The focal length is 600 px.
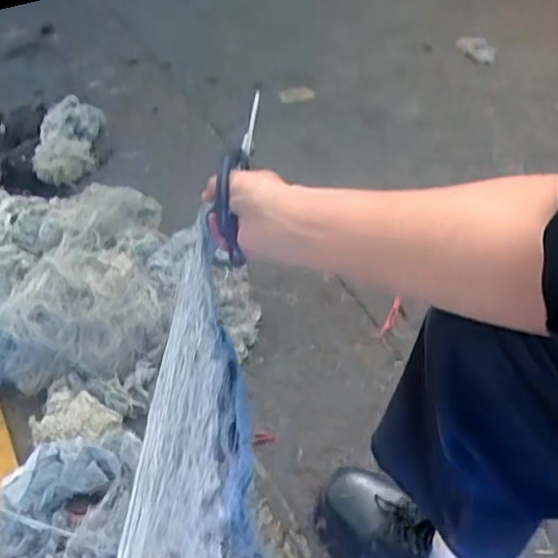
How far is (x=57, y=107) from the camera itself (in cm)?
142.4

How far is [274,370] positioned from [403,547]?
342mm

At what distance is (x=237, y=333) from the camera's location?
37.64 inches

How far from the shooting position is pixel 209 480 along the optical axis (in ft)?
1.484

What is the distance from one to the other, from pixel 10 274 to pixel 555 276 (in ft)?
2.912

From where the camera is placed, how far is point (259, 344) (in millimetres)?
957

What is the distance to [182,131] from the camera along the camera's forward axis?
153.7cm

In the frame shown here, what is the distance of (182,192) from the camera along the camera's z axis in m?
1.355

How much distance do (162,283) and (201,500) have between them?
0.594 m

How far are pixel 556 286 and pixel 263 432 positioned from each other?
2.003ft

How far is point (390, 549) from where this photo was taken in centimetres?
68.8

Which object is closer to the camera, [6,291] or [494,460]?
[494,460]

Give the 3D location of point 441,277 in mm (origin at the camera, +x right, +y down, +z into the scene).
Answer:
(105, -1, 385)

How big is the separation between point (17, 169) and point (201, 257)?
94.6cm

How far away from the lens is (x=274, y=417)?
880mm

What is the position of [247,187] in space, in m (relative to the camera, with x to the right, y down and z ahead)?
(-0.025, -0.072, 0.472)

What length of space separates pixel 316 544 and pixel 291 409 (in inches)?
7.64

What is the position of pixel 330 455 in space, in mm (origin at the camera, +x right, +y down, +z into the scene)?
(72, 245, 831)

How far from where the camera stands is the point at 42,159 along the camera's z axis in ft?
4.189

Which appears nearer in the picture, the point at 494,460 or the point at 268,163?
the point at 494,460

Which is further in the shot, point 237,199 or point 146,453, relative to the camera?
point 237,199

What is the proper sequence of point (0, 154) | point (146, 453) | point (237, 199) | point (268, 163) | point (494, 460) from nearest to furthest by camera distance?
point (146, 453)
point (494, 460)
point (237, 199)
point (0, 154)
point (268, 163)

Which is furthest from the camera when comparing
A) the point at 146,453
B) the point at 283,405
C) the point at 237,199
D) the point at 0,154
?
the point at 0,154
